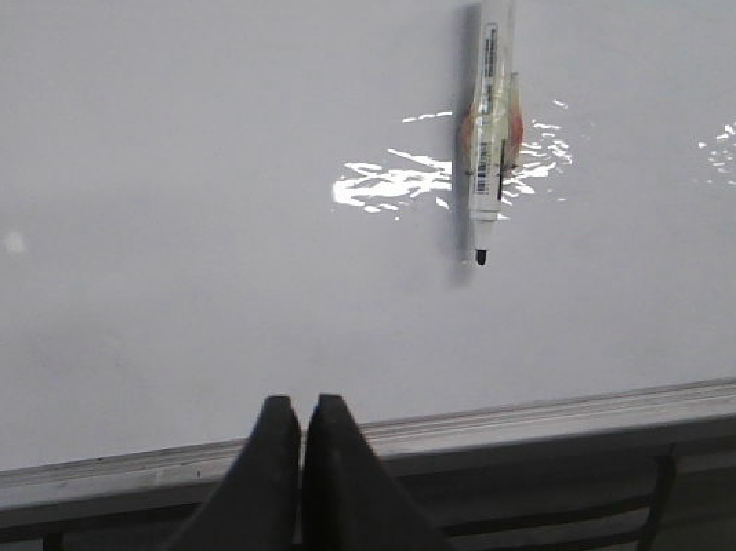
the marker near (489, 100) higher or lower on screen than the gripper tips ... higher
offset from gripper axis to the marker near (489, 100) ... right 8.7 cm / up 2.8 cm
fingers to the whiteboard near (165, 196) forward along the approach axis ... 22.1 cm
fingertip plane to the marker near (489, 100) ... 21.2 cm
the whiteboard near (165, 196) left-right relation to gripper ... left
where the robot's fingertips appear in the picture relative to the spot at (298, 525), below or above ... above
